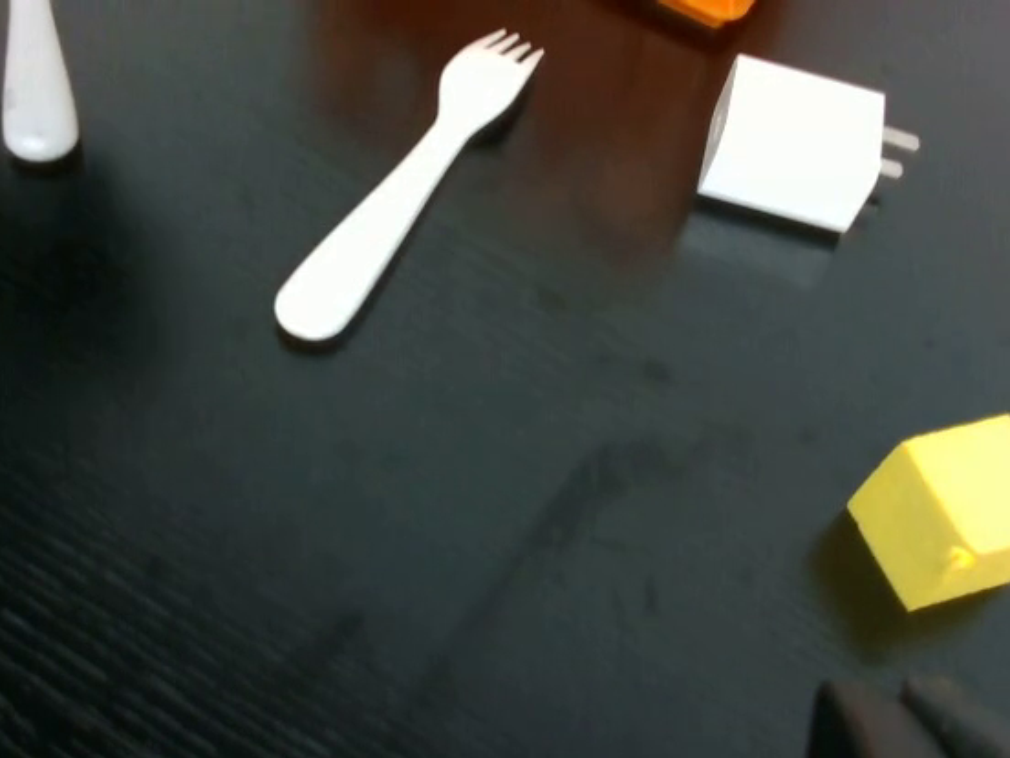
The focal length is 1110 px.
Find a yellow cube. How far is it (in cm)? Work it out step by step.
Position in the image: (948, 509)
Edge pixels: (928, 432), (974, 592)
Span in the image = √((974 - 928)² + (592 - 432)²) = 166 px
Physical span ≈ 4.7 cm
Depth = focal length · physical span / span in the image = 1110 · 4.7 / 166 = 31.4 cm
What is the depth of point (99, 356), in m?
0.32
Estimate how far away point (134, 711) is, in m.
0.27
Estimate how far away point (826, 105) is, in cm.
37.8
